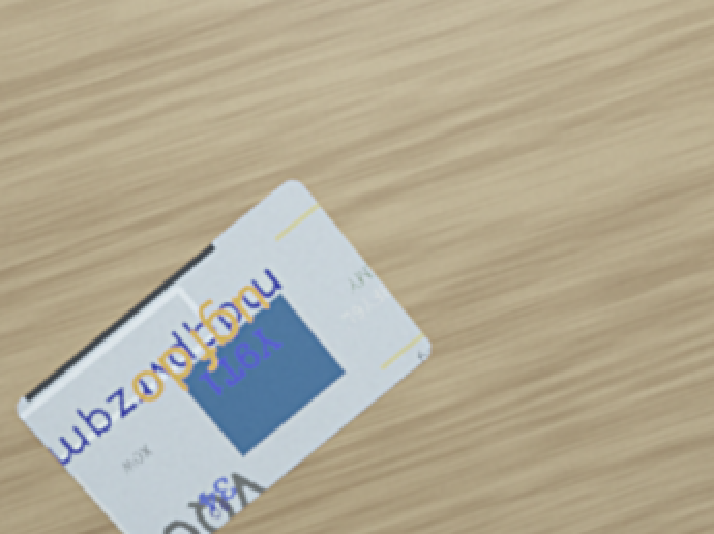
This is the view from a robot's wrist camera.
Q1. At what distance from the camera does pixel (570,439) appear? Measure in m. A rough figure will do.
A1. The depth is 0.21 metres.

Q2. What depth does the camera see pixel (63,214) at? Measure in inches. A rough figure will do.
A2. Maybe 8 inches.

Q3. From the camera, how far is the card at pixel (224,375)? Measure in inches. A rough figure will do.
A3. The camera is 8 inches from the card at pixel (224,375).

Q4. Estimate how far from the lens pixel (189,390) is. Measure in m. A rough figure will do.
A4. 0.20 metres.

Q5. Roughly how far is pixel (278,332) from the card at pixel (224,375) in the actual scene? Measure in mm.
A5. About 16 millimetres, straight-line.

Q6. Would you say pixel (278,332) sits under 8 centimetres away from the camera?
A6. No.

